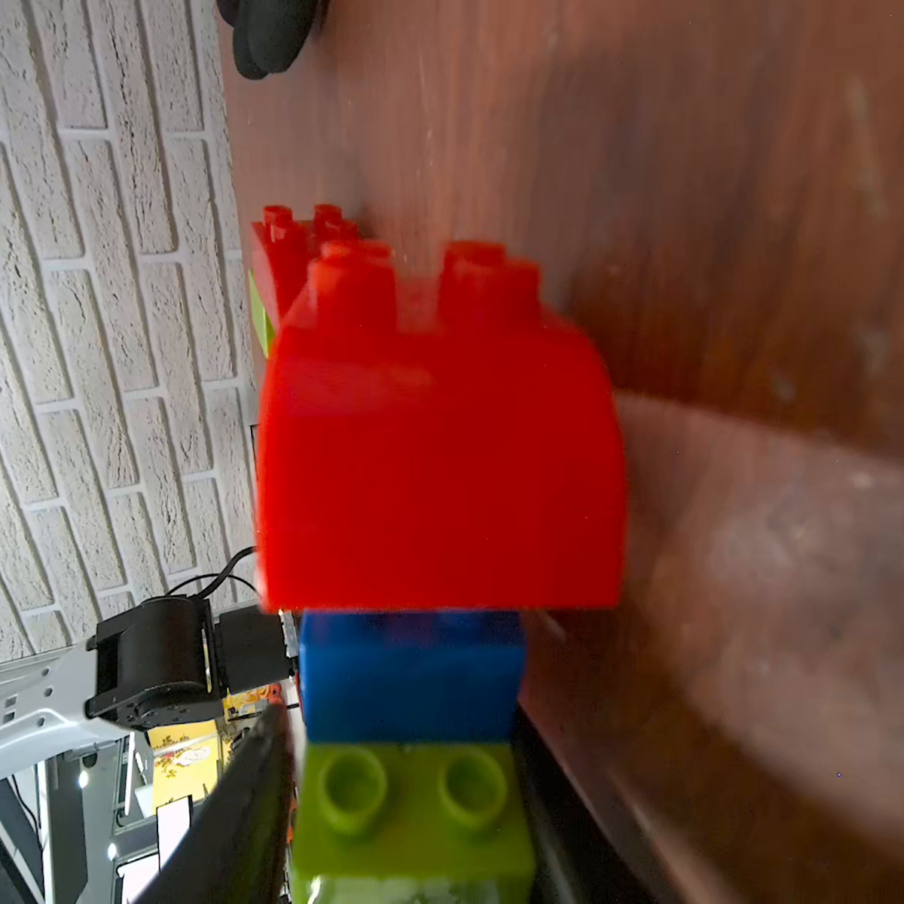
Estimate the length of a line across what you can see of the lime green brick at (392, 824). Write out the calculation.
Real size: about 3.0 cm
Edge pixels: (297, 824), (526, 824)
Size in pixels = 526 - 297 = 229 px
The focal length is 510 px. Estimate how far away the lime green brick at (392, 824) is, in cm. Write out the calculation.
Distance = focal length * real size / size in pixels = 510 * 3.0 / 229 = 6.7 cm
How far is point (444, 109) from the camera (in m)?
0.096
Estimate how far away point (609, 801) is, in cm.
8.4
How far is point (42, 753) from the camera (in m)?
0.394
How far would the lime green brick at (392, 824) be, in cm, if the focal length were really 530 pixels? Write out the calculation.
Distance = focal length * real size / size in pixels = 530 * 3.0 / 229 = 6.9 cm
